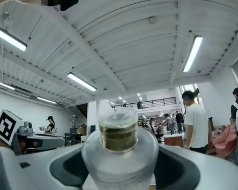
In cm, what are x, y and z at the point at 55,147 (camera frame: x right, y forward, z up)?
(-17.1, 15.8, -13.5)

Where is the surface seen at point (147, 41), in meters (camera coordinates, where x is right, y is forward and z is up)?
(0.617, 1.586, 1.193)

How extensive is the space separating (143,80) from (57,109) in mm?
5632

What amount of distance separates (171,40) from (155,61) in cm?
73.5

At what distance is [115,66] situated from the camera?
2.380 meters

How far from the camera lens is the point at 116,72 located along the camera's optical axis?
2.641 m

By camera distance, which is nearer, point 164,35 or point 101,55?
point 164,35

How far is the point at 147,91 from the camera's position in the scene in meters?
3.355

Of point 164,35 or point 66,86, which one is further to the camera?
point 66,86

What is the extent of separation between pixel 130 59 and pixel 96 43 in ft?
3.100

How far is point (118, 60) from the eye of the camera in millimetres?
2161

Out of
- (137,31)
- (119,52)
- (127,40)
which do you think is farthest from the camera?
(119,52)

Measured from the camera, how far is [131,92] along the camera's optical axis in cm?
359.8

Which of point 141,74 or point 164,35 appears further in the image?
point 141,74

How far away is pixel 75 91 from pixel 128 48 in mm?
2867

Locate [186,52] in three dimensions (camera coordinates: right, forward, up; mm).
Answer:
(1788, 1677, 1196)

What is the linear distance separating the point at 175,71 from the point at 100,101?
3.517m

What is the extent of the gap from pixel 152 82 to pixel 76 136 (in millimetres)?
4615

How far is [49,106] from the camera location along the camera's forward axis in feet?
14.287

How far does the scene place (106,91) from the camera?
3.969 metres

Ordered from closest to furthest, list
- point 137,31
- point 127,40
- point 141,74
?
point 137,31
point 127,40
point 141,74

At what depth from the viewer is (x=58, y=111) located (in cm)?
481.0

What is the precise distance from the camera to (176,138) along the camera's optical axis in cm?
203.1
